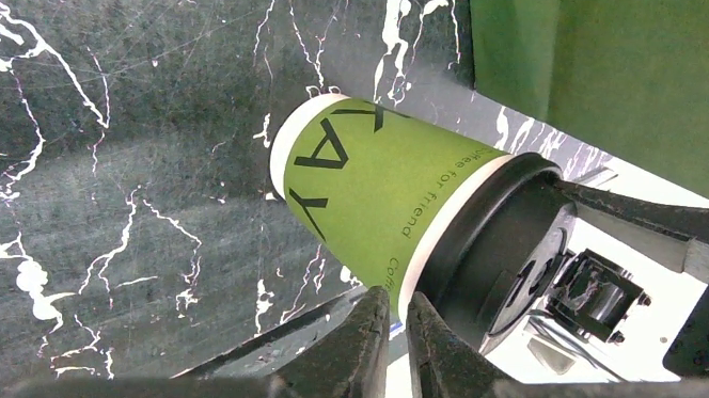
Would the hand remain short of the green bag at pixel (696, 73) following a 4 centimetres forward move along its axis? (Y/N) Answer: Y
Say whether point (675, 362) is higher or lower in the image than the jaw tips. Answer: lower
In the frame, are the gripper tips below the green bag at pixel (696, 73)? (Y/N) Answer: Y
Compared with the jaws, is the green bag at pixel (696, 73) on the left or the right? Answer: right
